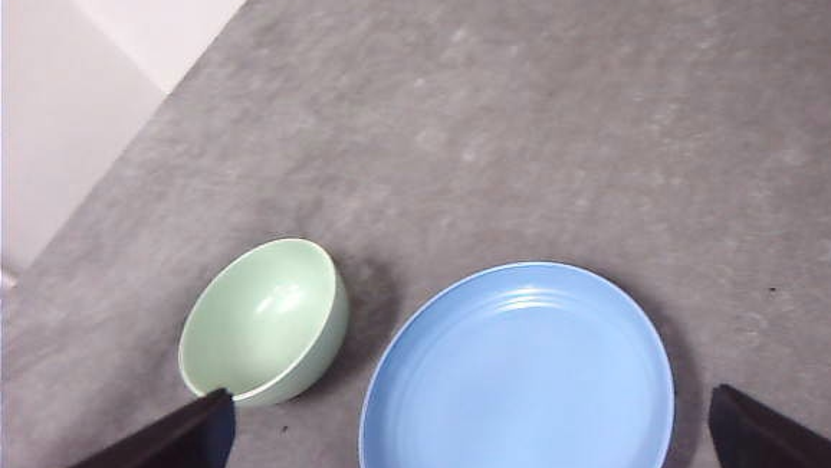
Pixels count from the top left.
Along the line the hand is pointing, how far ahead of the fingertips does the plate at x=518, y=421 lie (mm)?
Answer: approximately 235 mm
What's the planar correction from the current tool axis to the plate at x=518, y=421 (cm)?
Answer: right by 2.9 cm; down by 17.3 cm
